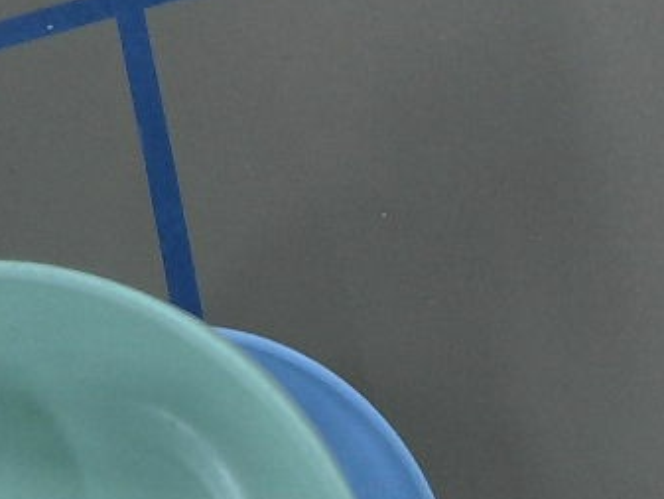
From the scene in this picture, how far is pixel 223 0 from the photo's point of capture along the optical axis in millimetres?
284

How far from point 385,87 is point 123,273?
0.101m

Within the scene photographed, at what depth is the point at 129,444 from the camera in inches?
7.84

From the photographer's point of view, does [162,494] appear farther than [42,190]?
No

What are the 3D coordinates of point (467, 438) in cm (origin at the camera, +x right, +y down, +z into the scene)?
(4.0, 5.5, 27.5)

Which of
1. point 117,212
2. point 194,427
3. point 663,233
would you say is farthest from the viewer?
point 117,212

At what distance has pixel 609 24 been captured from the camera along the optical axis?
0.268 meters

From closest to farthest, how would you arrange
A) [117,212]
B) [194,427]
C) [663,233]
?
[194,427] < [663,233] < [117,212]

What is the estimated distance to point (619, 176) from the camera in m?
0.269

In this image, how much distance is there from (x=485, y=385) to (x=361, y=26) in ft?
0.376

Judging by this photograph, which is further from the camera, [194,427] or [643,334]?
[643,334]

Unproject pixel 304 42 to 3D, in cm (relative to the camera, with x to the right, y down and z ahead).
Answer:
(-0.9, -6.5, 28.0)

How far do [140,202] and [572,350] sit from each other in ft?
0.457

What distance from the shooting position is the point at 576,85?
0.270 m

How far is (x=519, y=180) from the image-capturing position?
27.2 cm

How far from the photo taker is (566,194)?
271 mm

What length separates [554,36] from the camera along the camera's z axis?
270 mm

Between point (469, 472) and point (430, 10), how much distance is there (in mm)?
138

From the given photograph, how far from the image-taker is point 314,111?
280 mm

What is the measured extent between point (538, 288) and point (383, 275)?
0.046m

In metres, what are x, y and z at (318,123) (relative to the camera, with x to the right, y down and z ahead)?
(-0.004, -0.039, 0.280)

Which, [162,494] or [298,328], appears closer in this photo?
[162,494]

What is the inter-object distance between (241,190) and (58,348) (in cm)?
10.8
